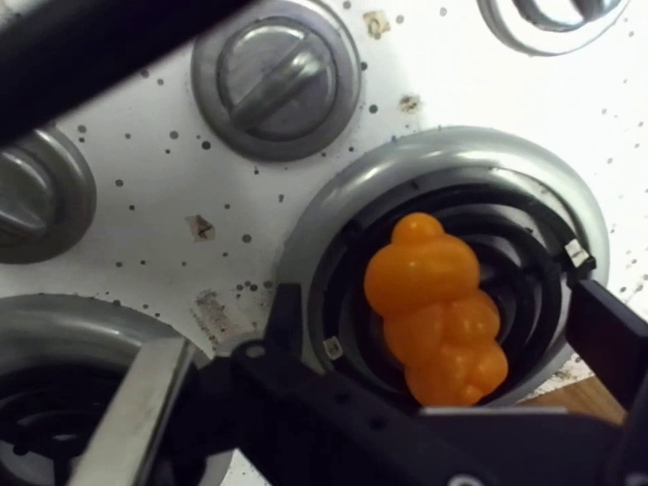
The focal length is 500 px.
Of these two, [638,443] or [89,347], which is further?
[89,347]

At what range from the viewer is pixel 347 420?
0.276 ft

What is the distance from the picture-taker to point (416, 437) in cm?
7.7

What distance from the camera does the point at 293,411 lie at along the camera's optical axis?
0.299 feet

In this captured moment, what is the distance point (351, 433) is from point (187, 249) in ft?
0.389

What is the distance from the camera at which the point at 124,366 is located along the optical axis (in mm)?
188

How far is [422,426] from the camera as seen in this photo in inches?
3.19

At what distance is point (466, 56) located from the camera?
162 mm

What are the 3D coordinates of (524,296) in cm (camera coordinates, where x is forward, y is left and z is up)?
(18.5, -7.7, -2.1)

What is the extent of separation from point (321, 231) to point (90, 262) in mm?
84

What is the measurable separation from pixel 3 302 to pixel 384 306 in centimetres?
13.6

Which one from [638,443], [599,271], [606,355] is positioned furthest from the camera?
[599,271]

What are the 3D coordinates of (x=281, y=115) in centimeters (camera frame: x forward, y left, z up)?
(15.4, 1.3, 3.9)

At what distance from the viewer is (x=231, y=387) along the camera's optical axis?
0.112 meters

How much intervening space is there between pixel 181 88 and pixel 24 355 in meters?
0.112

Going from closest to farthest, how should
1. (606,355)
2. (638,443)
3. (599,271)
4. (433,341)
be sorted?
(638,443), (606,355), (433,341), (599,271)

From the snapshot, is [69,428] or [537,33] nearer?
[537,33]

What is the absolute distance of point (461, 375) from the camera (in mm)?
163

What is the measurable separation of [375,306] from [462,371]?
0.037 m

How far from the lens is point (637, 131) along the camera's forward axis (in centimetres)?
17.8

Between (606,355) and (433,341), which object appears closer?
(606,355)

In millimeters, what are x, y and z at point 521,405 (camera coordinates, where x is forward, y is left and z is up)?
(229, -93, -77)

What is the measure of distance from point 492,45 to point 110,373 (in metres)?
0.179
